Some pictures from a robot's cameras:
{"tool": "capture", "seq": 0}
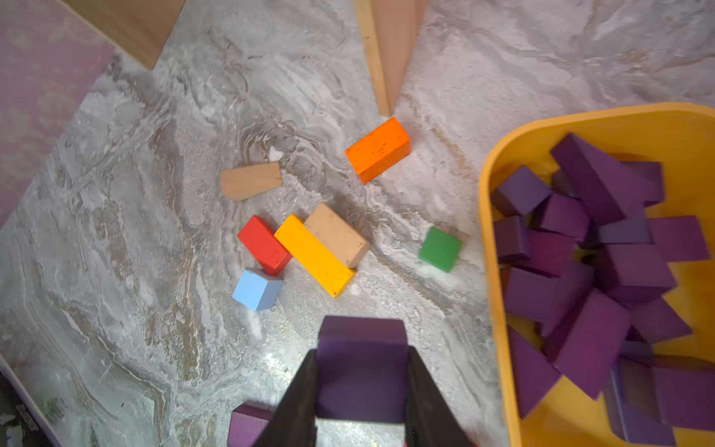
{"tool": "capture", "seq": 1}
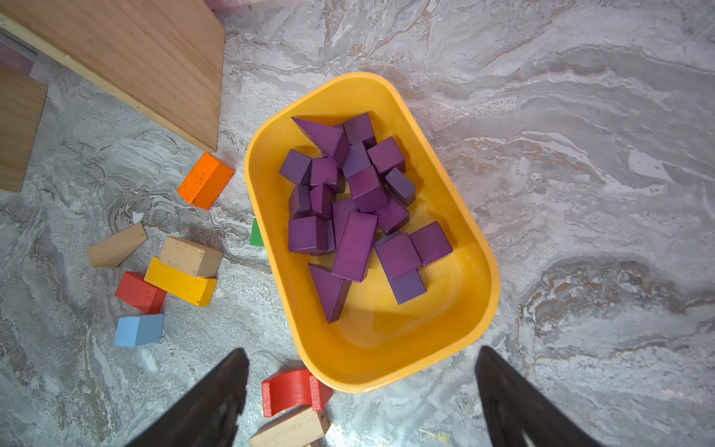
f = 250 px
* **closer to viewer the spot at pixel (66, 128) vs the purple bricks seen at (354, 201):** the purple bricks seen at (354, 201)
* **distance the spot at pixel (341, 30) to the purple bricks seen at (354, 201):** 9.8 inches
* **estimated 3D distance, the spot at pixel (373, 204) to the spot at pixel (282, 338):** 6.5 inches
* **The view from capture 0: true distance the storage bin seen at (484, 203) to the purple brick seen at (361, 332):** 5.2 inches
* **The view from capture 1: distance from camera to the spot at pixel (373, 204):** 9.8 inches
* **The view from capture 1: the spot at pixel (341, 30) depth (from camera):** 13.5 inches
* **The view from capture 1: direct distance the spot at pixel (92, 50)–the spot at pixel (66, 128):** 14.0 inches
